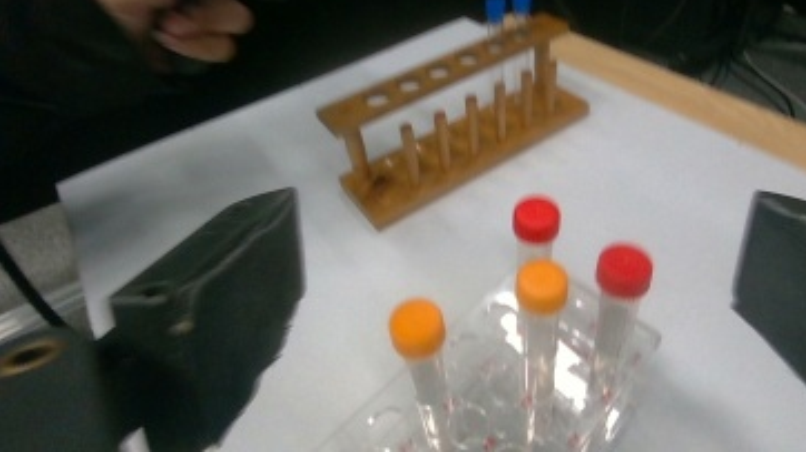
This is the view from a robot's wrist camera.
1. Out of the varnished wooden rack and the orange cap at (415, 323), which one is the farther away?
The varnished wooden rack.
